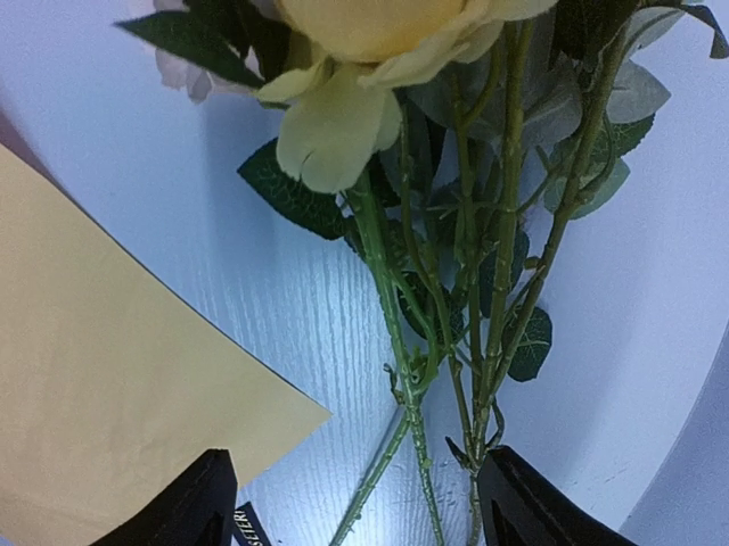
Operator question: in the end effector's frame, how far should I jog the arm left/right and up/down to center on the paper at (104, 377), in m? 0.134 meters left; 0.037 meters down.
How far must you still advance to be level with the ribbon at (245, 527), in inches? 2.3 inches.
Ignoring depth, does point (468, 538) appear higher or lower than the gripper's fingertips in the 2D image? Lower.
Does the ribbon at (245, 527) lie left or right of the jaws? Left.
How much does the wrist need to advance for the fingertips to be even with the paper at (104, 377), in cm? 6.8 centimeters.
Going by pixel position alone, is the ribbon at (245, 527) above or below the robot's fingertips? Below.
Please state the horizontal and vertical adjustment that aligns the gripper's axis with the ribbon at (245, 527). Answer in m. 0.076 meters left; 0.160 meters down.
